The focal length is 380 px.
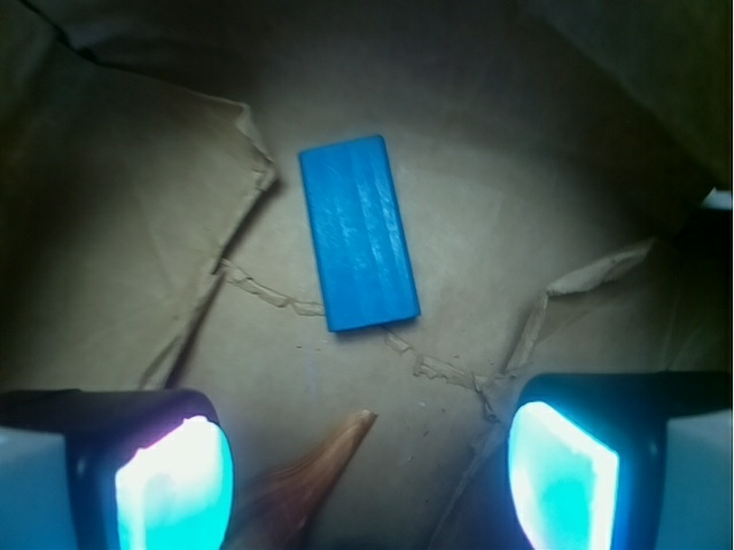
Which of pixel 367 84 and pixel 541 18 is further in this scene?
pixel 367 84

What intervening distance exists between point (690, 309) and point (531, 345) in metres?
0.057

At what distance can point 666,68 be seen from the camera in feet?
0.252

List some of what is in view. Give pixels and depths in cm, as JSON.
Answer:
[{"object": "shell", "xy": [315, 474], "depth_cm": 12.2}, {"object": "blue block", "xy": [357, 232], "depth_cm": 11.9}]

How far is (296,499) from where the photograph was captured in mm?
123

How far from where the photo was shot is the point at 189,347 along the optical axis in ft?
0.431

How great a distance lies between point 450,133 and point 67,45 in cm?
14.8

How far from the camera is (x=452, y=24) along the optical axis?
10.8cm

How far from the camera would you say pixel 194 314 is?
13.1 centimetres

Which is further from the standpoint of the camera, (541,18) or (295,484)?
(295,484)

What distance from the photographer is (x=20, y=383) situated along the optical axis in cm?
13.3

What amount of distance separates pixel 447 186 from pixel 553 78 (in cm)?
4.5

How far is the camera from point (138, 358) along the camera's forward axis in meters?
0.130

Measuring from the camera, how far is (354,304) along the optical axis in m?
0.117

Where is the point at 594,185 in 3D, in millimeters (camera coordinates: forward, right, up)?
(127, 86, 33)

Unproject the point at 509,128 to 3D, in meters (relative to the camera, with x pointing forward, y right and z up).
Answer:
(0.129, 0.056, 0.053)

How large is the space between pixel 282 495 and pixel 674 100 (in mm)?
157
